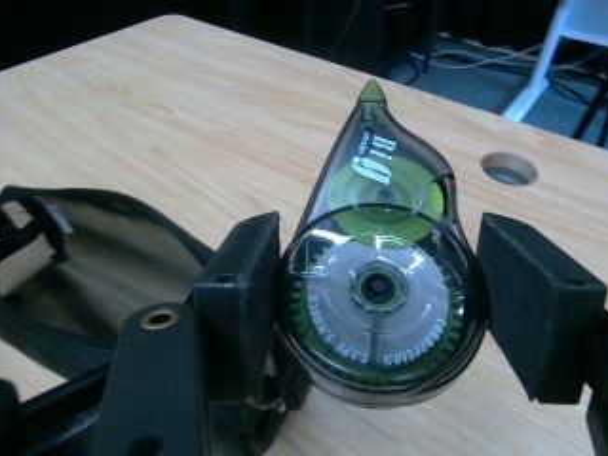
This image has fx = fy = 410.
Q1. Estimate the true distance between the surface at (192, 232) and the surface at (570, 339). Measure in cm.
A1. 28.1

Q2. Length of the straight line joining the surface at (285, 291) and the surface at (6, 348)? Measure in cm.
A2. 24.5

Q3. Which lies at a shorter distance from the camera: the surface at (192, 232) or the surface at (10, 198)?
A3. surface at (10, 198)

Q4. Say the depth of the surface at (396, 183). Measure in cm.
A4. 9.4

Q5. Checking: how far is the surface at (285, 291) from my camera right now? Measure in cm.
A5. 8.7

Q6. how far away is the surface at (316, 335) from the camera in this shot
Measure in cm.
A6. 8.1

